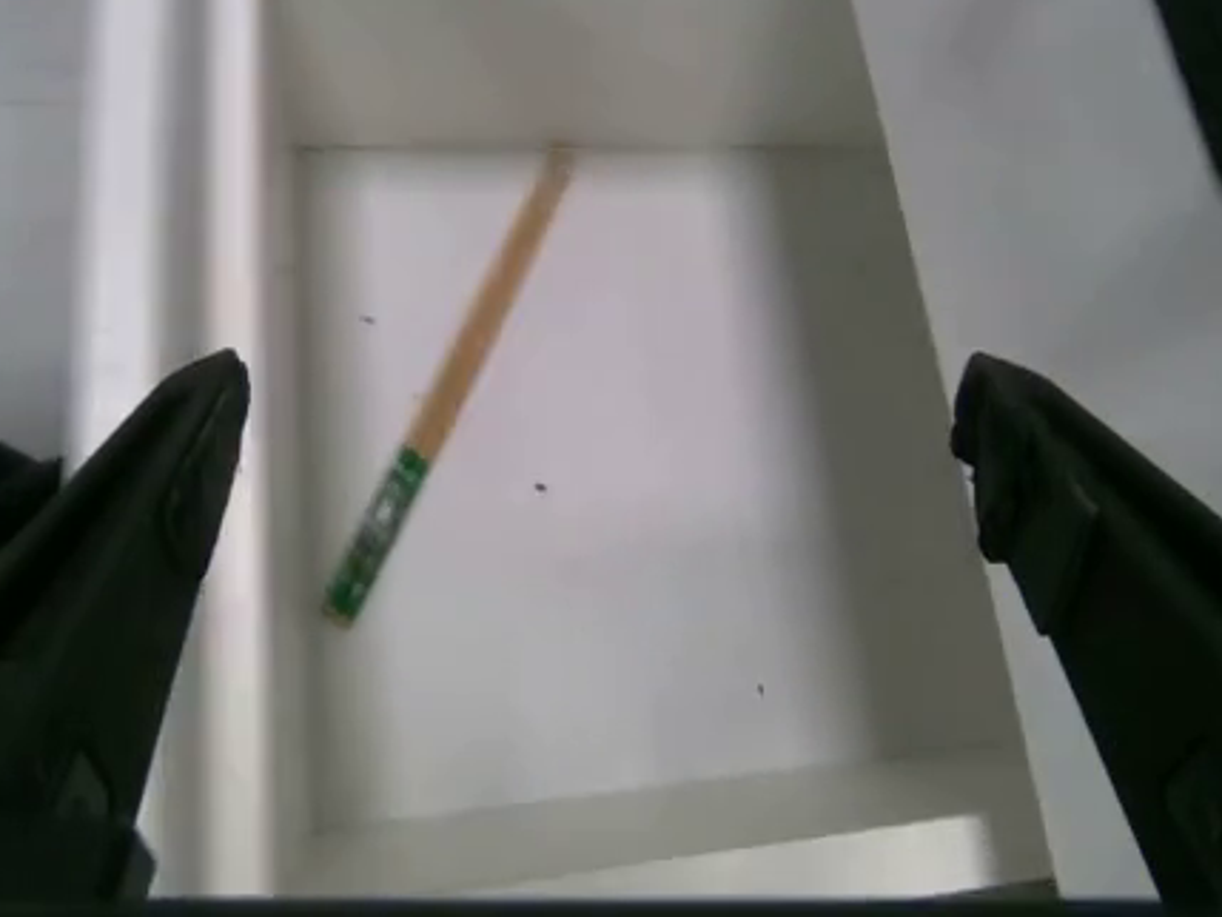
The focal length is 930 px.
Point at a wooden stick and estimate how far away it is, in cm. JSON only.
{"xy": [454, 377], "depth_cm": 39.5}
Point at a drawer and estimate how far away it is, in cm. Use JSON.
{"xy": [656, 693], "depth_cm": 36.7}
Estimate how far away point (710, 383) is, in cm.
41.1
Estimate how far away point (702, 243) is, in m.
0.431
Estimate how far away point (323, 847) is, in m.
0.323
